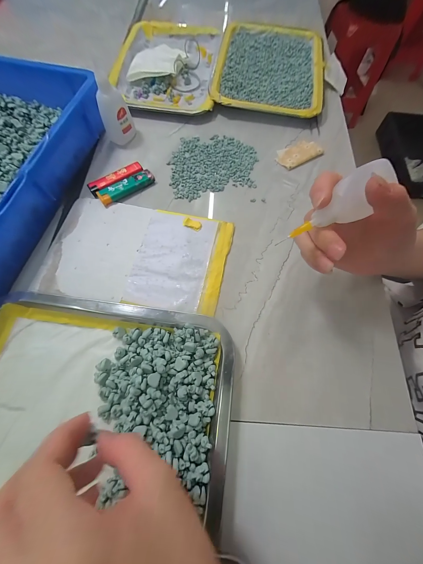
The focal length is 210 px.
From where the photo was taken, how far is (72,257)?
10.24 inches

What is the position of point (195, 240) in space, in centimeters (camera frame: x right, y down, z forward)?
(-2.0, -5.3, 26.9)

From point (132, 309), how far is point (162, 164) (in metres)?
0.227

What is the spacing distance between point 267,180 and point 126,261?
0.763 ft

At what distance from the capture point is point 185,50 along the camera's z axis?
389 mm

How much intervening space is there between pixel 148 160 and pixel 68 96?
0.153m

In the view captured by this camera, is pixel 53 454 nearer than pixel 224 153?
Yes

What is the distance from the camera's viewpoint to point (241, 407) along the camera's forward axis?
212 millimetres

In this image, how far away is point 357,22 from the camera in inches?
46.21

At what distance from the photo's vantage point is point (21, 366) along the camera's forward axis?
21.7 centimetres

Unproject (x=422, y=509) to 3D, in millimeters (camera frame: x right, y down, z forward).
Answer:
(209, 225, 209)

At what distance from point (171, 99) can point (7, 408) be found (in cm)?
48.5

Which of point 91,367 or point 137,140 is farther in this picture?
point 137,140

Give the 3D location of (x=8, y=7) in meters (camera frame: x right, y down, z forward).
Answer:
(-0.480, -0.647, 0.497)

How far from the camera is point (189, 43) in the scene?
403 millimetres

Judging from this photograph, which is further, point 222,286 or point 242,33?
point 242,33

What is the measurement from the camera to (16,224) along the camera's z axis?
237 mm

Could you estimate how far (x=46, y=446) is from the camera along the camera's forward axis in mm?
104

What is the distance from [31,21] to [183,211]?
62.1cm

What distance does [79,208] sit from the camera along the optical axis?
0.938 ft

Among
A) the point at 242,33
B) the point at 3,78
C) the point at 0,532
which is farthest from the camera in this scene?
the point at 242,33

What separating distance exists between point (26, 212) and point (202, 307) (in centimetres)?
23.4

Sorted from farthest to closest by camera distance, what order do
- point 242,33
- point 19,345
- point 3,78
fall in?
point 242,33
point 3,78
point 19,345
